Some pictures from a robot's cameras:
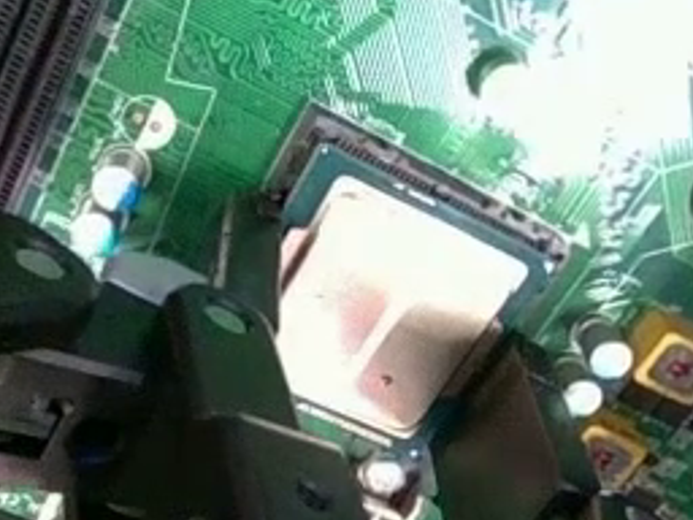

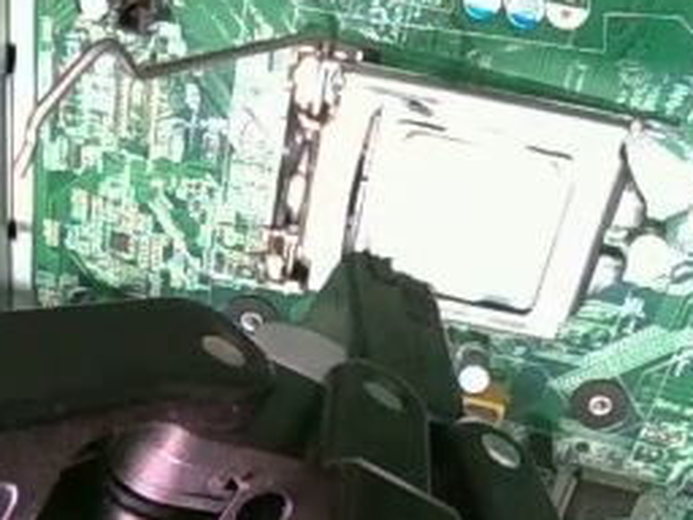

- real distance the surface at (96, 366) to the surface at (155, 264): 5.1 in
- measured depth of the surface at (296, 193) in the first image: 5.7 in
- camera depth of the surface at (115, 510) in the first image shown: 4.3 in
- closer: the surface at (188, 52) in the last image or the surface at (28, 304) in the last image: the surface at (188, 52) in the last image
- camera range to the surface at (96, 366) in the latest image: 3.9 in
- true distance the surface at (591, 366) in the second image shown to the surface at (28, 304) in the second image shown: 5.1 in
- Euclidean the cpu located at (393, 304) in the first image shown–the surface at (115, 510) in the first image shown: 2.3 in
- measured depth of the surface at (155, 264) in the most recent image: 9.0 in
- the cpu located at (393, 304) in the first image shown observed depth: 6.0 in
